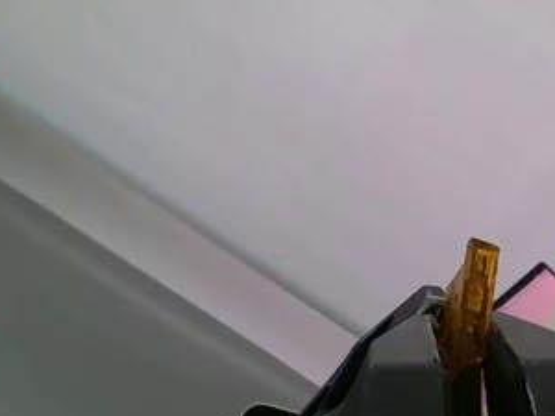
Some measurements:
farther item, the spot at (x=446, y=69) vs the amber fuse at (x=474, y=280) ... spot at (x=446, y=69)
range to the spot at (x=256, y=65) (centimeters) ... 95.4
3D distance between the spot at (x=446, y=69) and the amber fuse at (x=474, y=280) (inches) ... 30.3
